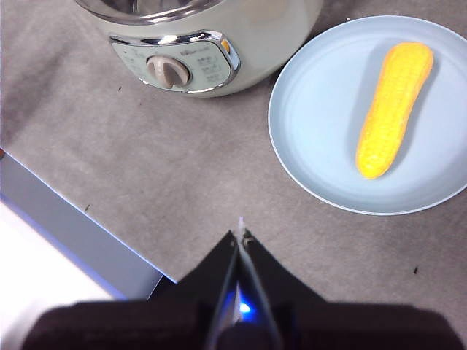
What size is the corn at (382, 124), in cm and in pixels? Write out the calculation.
Physical size ≈ 12.9 cm
Opposite edges: (363, 174), (416, 42)
Size in the image = √((416 − 363)² + (174 − 42)²) = 142 px
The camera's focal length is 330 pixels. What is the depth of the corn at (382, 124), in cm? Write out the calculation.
Depth = focal length × physical size ÷ size in the image = 330 × 12.9 ÷ 142 = 30.0 cm
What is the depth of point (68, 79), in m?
0.458
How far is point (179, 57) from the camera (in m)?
0.286
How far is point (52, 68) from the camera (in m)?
0.473
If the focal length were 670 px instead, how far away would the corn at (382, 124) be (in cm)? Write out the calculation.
Depth = focal length × physical size ÷ size in the image = 670 × 12.9 ÷ 142 = 60.9 cm
